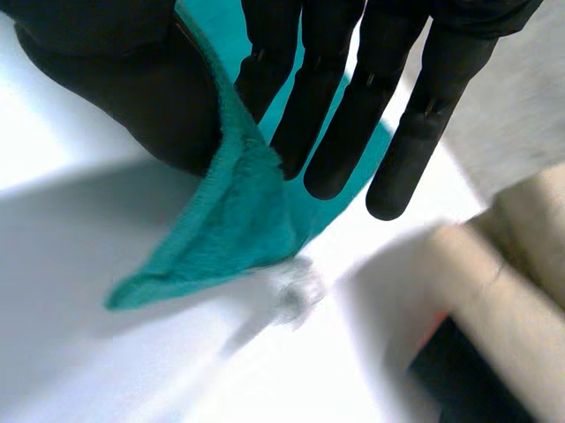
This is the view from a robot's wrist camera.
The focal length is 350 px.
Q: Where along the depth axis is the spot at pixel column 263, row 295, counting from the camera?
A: About 7.9 in
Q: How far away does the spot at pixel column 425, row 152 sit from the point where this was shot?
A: About 4.8 in
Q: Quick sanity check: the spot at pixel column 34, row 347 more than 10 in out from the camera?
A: No
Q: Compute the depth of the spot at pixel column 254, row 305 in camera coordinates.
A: About 7.6 in
